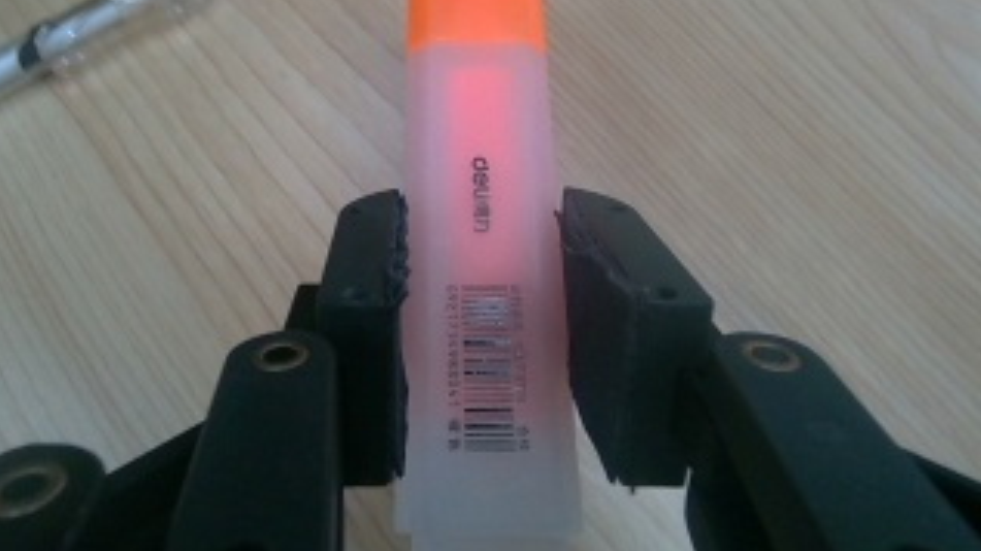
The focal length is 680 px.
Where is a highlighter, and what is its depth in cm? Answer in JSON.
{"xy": [490, 481], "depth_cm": 7.7}
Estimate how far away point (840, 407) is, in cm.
6.1
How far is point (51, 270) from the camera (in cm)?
15.6
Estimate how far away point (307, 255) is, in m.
0.153
